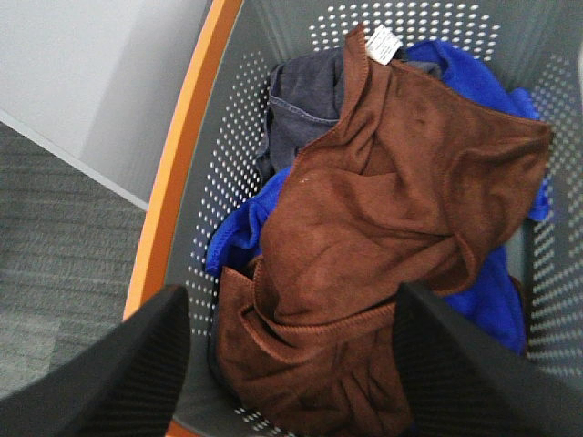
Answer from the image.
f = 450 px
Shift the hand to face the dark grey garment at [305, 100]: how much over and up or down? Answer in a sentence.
To aim the arm at the dark grey garment at [305, 100], jog it 1.9cm right and 1.1cm up.
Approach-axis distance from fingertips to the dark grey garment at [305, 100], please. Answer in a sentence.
Moving straight along its axis, the tool tip reaches the level of the dark grey garment at [305, 100] after 30.8cm.
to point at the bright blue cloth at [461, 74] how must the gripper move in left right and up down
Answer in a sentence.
To line the gripper up with the bright blue cloth at [461, 74], it should move 16.1cm right and 3.2cm up.
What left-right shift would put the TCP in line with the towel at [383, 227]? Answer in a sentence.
The TCP must translate sideways to align with the towel at [383, 227], by 7.4cm right.
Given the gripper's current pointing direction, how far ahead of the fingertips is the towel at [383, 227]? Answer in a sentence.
Along the tool axis, the towel at [383, 227] sits beyond the tool tip by 21.1cm.
